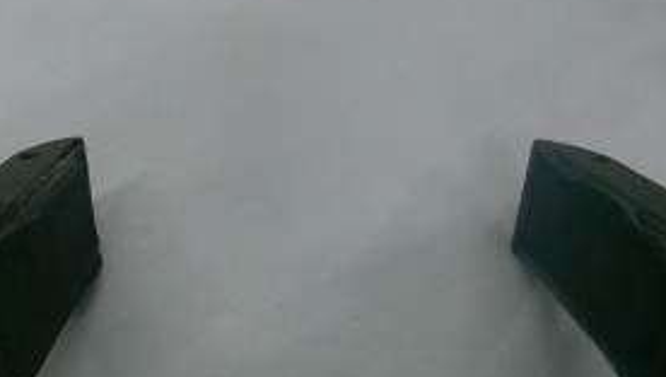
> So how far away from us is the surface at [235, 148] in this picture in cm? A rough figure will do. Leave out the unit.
11
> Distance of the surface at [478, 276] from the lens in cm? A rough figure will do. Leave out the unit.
11
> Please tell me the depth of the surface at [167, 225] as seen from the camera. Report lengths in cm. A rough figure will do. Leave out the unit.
10
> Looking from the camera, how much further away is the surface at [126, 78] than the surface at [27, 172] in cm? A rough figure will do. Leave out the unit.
4
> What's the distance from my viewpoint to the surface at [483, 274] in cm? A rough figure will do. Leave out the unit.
11
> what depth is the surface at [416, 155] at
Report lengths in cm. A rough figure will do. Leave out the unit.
11
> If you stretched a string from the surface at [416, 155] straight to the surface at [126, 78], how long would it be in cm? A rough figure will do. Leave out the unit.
7
